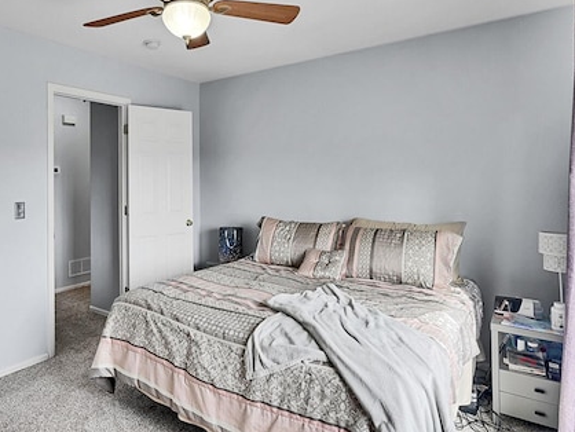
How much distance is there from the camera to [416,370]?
1813 mm

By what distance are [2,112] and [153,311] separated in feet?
6.05

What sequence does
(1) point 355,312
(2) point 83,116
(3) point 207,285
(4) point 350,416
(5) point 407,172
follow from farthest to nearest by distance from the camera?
(2) point 83,116 > (5) point 407,172 > (3) point 207,285 > (1) point 355,312 > (4) point 350,416

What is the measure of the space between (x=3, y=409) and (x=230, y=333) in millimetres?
1619

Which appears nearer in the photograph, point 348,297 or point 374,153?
point 348,297

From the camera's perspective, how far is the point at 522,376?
268cm

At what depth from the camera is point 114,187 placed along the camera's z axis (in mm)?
4064

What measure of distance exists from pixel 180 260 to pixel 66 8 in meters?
2.62

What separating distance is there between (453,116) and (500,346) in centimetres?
163

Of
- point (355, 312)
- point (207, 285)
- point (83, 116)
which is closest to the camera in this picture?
point (355, 312)

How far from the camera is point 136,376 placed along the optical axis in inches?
95.8

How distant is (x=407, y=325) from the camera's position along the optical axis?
221 cm

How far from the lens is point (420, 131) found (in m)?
3.47

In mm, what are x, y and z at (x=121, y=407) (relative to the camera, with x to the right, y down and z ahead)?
(-1037, 1181, 2572)

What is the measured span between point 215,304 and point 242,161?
221 centimetres

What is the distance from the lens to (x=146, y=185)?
3869 mm

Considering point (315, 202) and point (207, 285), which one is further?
point (315, 202)

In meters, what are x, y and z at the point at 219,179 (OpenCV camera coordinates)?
(-0.77, -0.41, 4.54)

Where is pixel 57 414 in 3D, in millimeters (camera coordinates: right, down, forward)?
(-1396, 1195, 2455)

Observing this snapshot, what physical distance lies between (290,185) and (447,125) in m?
1.46

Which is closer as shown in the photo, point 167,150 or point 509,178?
point 509,178

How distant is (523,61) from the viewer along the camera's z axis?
3038 millimetres

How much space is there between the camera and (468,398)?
8.92 feet
